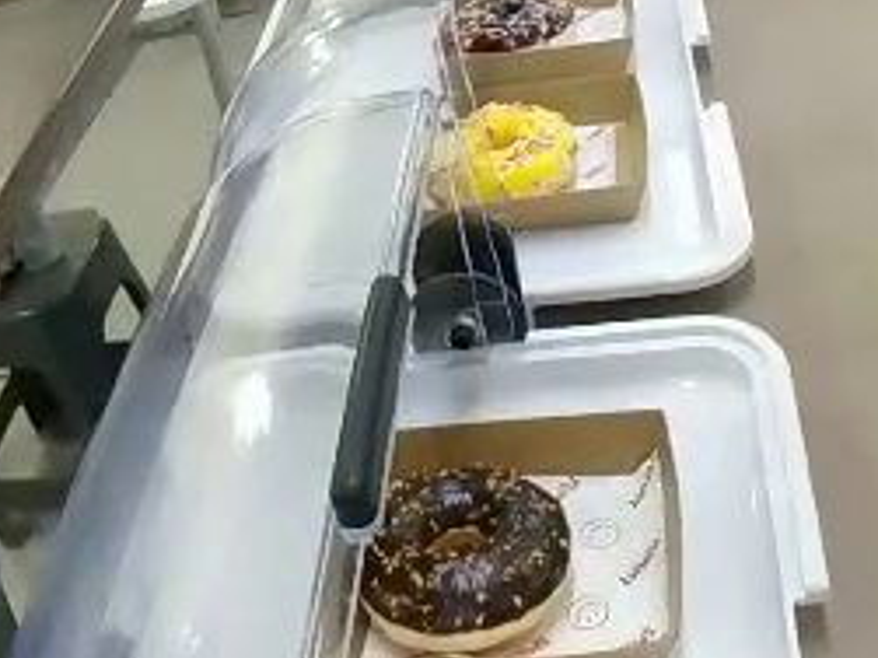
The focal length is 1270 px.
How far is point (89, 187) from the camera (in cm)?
249.6
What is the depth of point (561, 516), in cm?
52.7
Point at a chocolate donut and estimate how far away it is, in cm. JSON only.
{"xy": [470, 547], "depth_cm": 51.8}
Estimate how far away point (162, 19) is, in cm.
119.1
